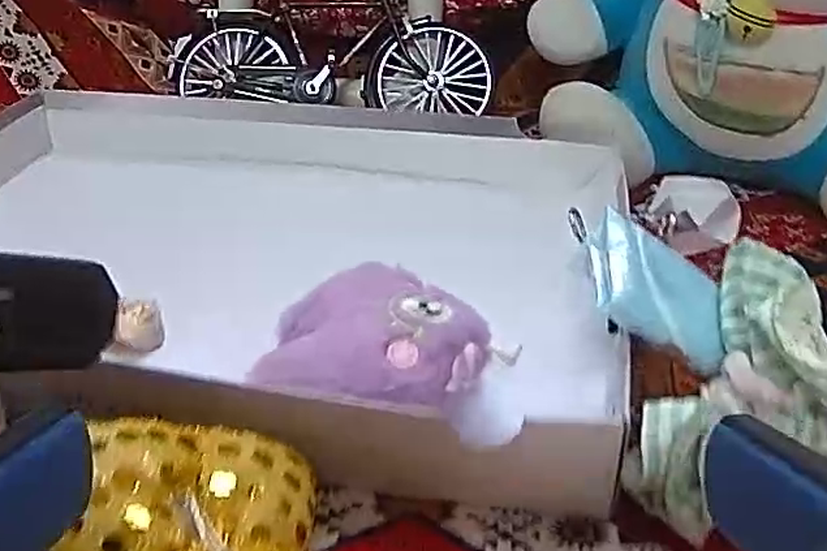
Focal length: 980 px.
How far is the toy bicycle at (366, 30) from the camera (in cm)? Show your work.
Actual span: about 15.0 cm
Edges: (204, 20), (471, 38)
Span in the image = sqrt((471 - 204)^2 + (38 - 20)^2) = 268 px
Depth = focal length * actual span / span in the image = 980 * 15.0 / 268 = 54.9 cm
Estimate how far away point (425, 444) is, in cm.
25.5
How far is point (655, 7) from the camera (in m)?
0.46
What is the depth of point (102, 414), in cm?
27.1
